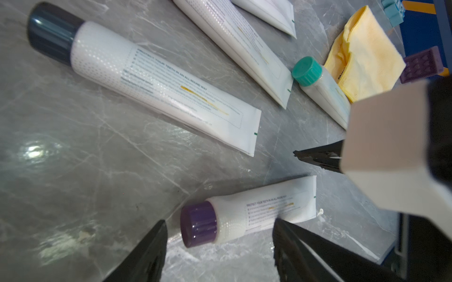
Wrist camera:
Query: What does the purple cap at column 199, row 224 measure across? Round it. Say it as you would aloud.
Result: three centimetres
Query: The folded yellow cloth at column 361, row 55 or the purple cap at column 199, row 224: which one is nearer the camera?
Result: the purple cap
